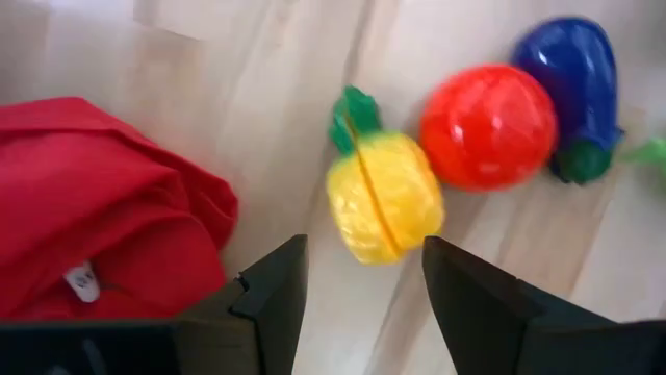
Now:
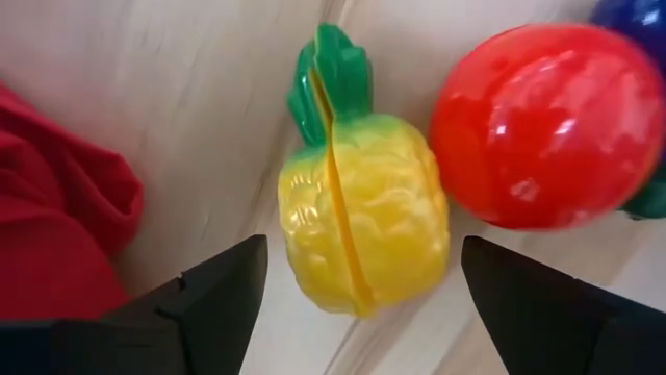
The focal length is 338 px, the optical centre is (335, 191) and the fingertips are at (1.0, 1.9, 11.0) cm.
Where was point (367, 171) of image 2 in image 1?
[385, 166]
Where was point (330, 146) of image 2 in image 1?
[358, 152]
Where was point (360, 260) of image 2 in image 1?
[389, 223]
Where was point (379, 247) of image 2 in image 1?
[400, 213]
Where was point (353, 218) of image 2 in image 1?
[380, 196]
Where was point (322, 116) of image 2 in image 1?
[350, 136]
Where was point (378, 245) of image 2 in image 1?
[399, 211]
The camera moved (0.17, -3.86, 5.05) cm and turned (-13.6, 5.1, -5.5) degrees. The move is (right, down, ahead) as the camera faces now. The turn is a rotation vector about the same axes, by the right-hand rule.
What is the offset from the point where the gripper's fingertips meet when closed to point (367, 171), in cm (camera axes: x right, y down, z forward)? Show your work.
In image 1: (385, 166)
Lens distortion: small
With the camera's turn undone = (385, 166) rotated by (13.6, -5.1, 5.5) degrees = (362, 87)
Shift in y = 87 − 171 = -84 px
Pixels from centre = 87 − 191 = -104 px
Depth = (focal length × move down − pixels from centre × move ahead) / shift = (338 × (-3.86) − (-104) × 5.05) / (-84) = (-1304.68 − (-525.2)) / (-84) = -779.48 / (-84) = 9.3 cm
Right of the camera = (x − centre x) × depth / focal length = (367 − 335) × 9.3 / 338 = 0.9 cm
Down from the camera = (y − centre y) × depth / focal length = (171 − 191) × 9.3 / 338 = -0.6 cm
Offset = (right, down, depth) − fingertips = (0.9, -0.6, 9.3) − (1.0, 1.9, 11.0) = (-0.1, -2.5, -1.7) cm
Between the fingers? no
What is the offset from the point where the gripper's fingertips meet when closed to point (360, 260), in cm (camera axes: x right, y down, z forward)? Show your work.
In image 1: (389, 223)
Lens distortion: small
With the camera's turn undone = (389, 223) rotated by (13.6, -5.1, 5.5) degrees = (359, 146)
Shift in y = 146 − 260 = -114 px
Pixels from centre = 146 − 191 = -45 px
Depth = (focal length × move down − pixels from centre × move ahead) / shift = (338 × (-3.86) − (-45) × 5.05) / (-114) = (-1304.68 − (-227.25)) / (-114) = -1077.43 / (-114) = 9.5 cm
Right of the camera = (x − centre x) × depth / focal length = (360 − 335) × 9.5 / 338 = 0.7 cm
Down from the camera = (y − centre y) × depth / focal length = (260 − 191) × 9.5 / 338 = 1.9 cm
Offset = (right, down, depth) − fingertips = (0.7, 1.9, 9.5) − (1.0, 1.9, 11.0) = (-0.3, 0.0, -1.5) cm
Between the fingers? yes
